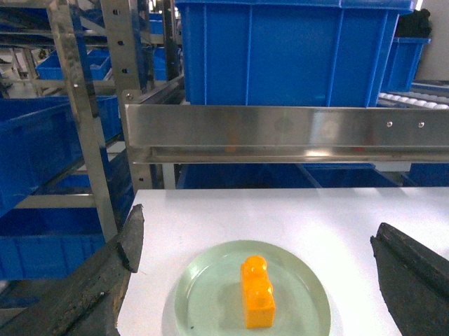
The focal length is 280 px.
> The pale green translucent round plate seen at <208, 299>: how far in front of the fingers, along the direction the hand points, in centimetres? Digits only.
14.5
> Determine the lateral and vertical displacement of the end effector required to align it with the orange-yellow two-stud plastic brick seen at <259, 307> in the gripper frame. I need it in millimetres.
right: 23 and down: 209
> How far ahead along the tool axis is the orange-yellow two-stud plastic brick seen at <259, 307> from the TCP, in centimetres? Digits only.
11.2
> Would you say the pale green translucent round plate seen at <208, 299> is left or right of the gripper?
left
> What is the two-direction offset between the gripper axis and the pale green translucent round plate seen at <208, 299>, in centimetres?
left: 3.6 and down: 24.1
